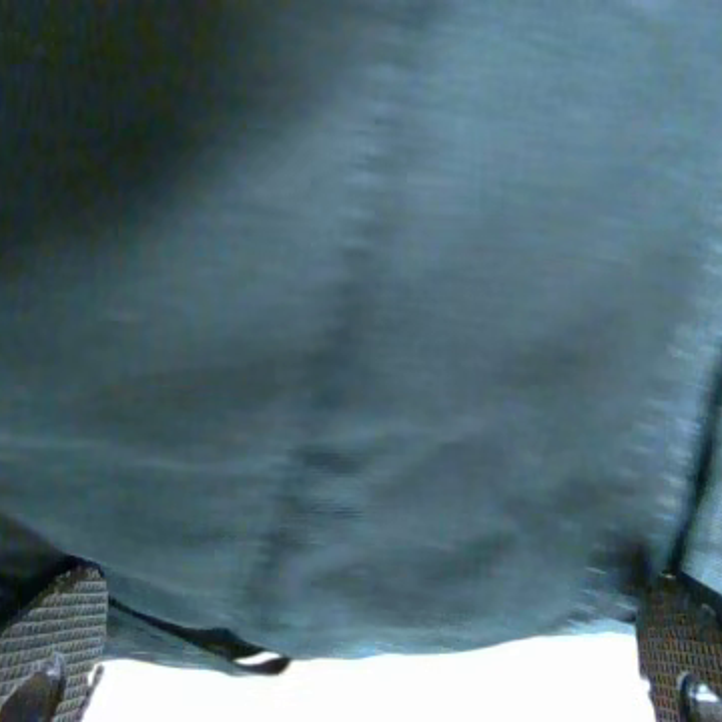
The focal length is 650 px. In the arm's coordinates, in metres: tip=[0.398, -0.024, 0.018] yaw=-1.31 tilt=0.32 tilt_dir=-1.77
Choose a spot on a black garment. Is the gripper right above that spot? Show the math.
Black garment: at (323, 259)
Where the gripper would land: (346, 514)
Offset right in the picture ~ -0.001 m
Offset up in the picture ~ 0.045 m
Picture right, in the arm's axes = (cos(yaw), sin(yaw)) = (cos(-1.31), sin(-1.31)) = (0.258, -0.966)
Picture up, in the arm's axes = (-sin(yaw), cos(yaw)) = (0.966, 0.258)
Move = offset right * picture right + offset up * picture up = -0.001 * (0.258, -0.966) + 0.045 * (0.966, 0.258) = (0.043, 0.013) m
Goal = tip + move = (0.398, -0.024) + (0.043, 0.013) = (0.441, -0.011) m
Length of the move = sqrt(0.043**2 + 0.013**2) = 0.045 m
Lined up (within 0.02 m)? 0.045 >= 0.02, so no
